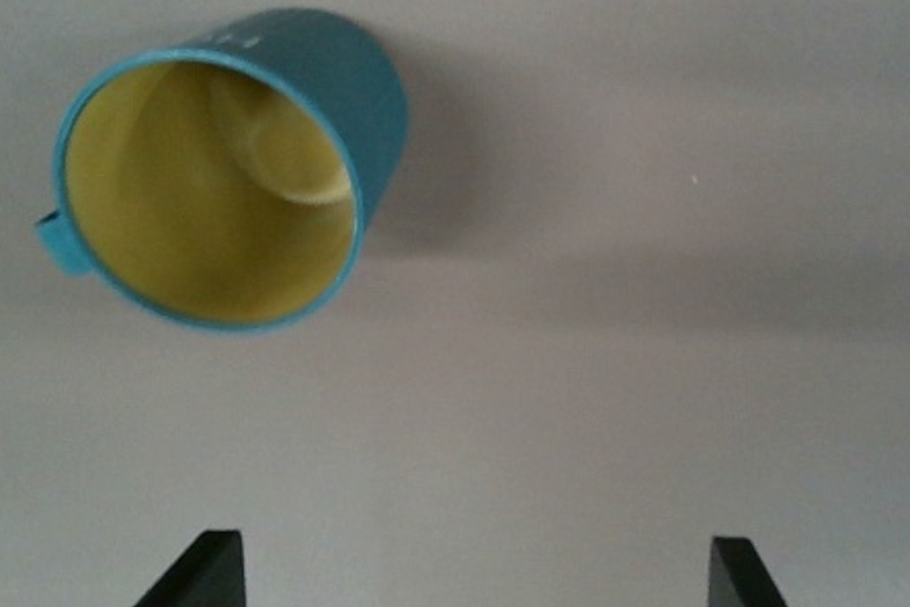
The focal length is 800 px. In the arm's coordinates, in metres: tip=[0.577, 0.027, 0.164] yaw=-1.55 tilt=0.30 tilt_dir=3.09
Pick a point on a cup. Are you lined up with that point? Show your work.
Cup: at (228, 158)
Where the gripper would land: (514, 240)
Gap right in the picture ~ -0.108 m
Gap up in the picture ~ 0.035 m
Picture right, in the arm's axes = (cos(yaw), sin(yaw)) = (cos(-1.55), sin(-1.55)) = (0.021, -1.000)
Picture up, in the arm's axes = (-sin(yaw), cos(yaw)) = (1.000, 0.021)
Move = gap right * picture right + gap up * picture up = -0.108 * (0.021, -1.000) + 0.035 * (1.000, 0.021) = (0.033, 0.109) m
Target = tip + move = (0.577, 0.027) + (0.033, 0.109) = (0.610, 0.136) m
Length of the move = sqrt(0.033**2 + 0.109**2) = 0.114 m
Lined up (within 0.02 m)? 0.114 >= 0.02, so no
